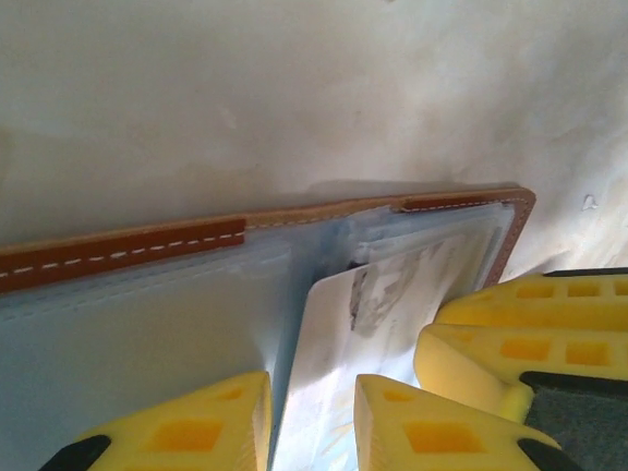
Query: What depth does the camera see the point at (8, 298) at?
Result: approximately 6.3 cm
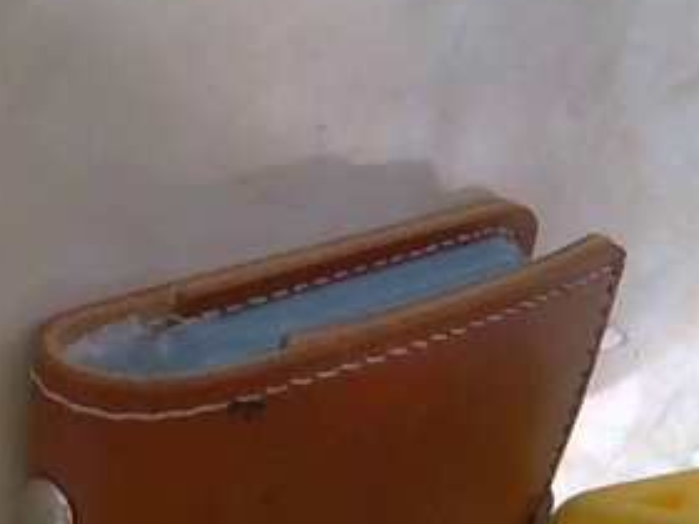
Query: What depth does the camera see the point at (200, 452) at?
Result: approximately 8.3 cm
